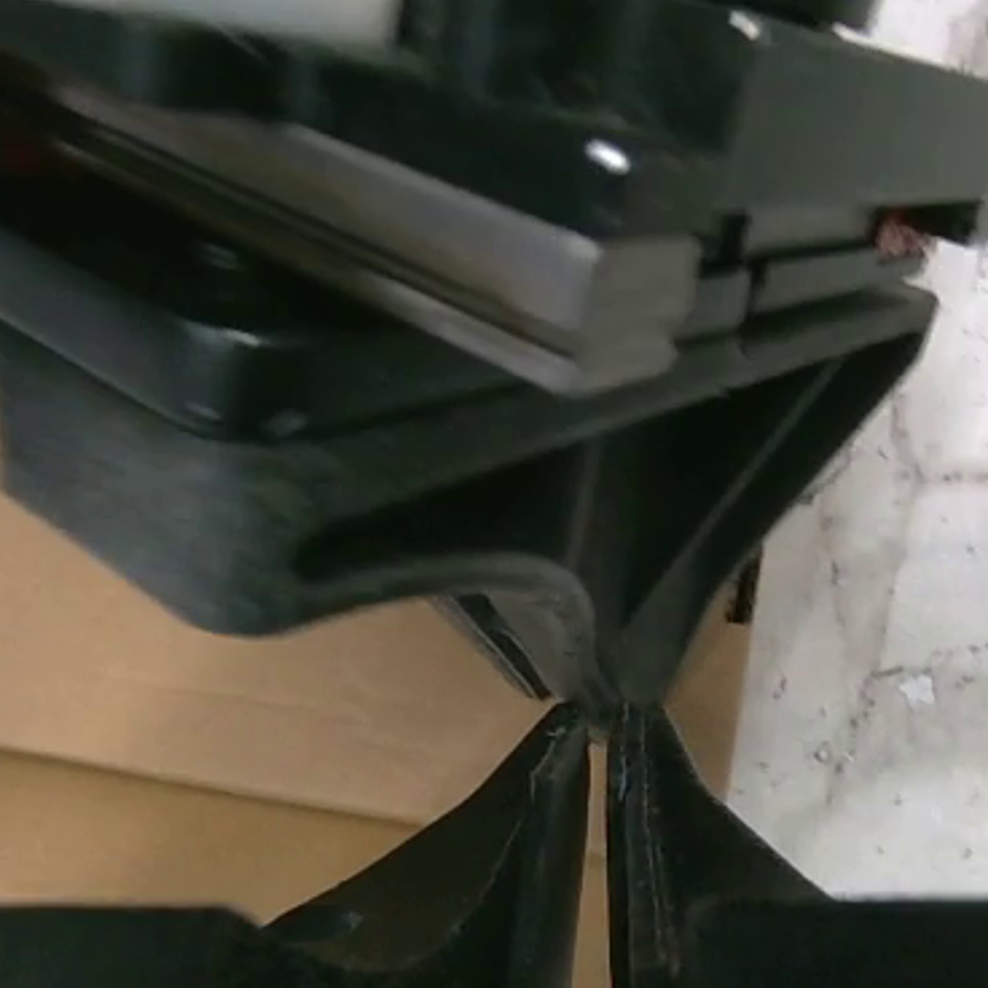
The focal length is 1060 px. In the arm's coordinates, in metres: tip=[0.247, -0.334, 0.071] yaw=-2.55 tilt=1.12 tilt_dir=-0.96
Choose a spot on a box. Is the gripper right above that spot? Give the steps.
Box: pixel (6, 728)
Spot straight below the gripper: (600, 724)
Offset right in the image ≈ -0.102 m
Offset up in the image ≈ 0.002 m
Image right, in the arm's axes = (cos(yaw), sin(yaw)) = (cos(-2.55), sin(-2.55)) = (-0.830, -0.558)
Image up, in the arm's axes = (-sin(yaw), cos(yaw)) = (0.558, -0.830)
Move = offset right × image right + offset up × image up = -0.102 × (-0.830, -0.558) + 0.002 × (0.558, -0.830) = (0.086, 0.055) m
New position = tip + move = (0.247, -0.334) + (0.086, 0.055) = (0.333, -0.279) m
Distance to move = √(0.086² + 0.055²) = 0.102 m
Lined up (within 0.02 m)? 0.102 ≥ 0.02, so no
